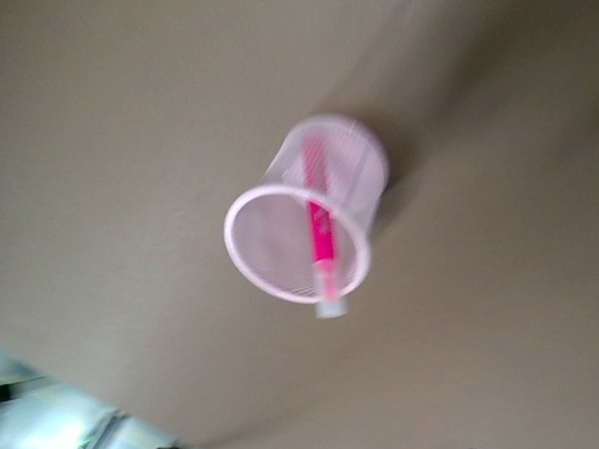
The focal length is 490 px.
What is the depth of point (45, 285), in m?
0.526
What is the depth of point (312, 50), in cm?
30.3
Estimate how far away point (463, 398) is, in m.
0.516
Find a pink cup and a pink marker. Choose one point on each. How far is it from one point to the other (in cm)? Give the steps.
Pink cup: at (281, 262), depth ≈ 33.2 cm
Pink marker: at (320, 233), depth ≈ 30.7 cm
Offset across the image ≈ 3.3 cm
Depth offset = 33.2 − 30.7 = 2.5 cm
Distance = √(offset across the image² + depth offset²) = √(3.3² + 2.5²) = 4.1 cm
